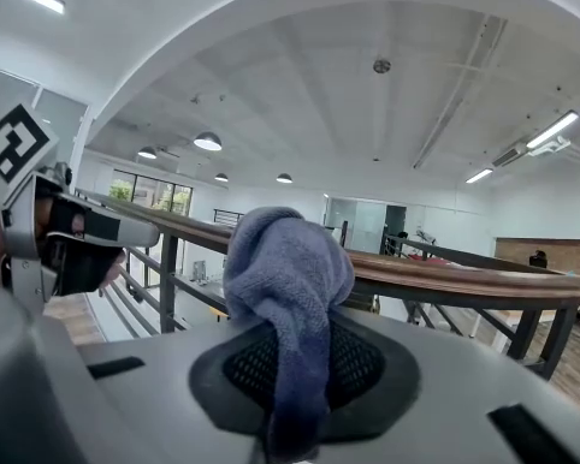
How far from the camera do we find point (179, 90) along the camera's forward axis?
3284 mm

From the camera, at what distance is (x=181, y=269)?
8.039 metres

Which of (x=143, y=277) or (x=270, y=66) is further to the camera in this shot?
(x=143, y=277)

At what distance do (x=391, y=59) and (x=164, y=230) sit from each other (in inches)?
139.17

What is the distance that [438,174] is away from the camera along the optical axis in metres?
4.945

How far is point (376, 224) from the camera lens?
761.8 centimetres

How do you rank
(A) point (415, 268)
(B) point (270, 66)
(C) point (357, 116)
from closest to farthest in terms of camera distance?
(A) point (415, 268) → (B) point (270, 66) → (C) point (357, 116)

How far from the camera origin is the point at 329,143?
5.380 m

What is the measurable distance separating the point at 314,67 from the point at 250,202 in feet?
21.033

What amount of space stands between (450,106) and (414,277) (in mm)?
3991

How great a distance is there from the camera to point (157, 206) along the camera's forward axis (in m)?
6.800

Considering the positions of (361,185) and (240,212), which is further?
(240,212)

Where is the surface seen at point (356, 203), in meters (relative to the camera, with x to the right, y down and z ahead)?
(3.100, -1.299, 8.037)

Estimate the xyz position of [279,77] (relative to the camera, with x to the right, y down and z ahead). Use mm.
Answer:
(-258, -3000, 2861)

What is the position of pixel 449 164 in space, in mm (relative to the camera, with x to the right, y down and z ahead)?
(4931, -2047, 4211)

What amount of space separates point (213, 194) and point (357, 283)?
378.73 inches

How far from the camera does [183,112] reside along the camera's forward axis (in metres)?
4.242

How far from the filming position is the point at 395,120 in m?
3.380

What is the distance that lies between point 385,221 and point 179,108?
28.344 feet

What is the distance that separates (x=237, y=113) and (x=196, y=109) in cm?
117.3

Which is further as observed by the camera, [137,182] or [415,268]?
[137,182]

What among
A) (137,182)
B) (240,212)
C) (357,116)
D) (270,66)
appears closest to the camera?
(270,66)

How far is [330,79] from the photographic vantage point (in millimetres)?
2714
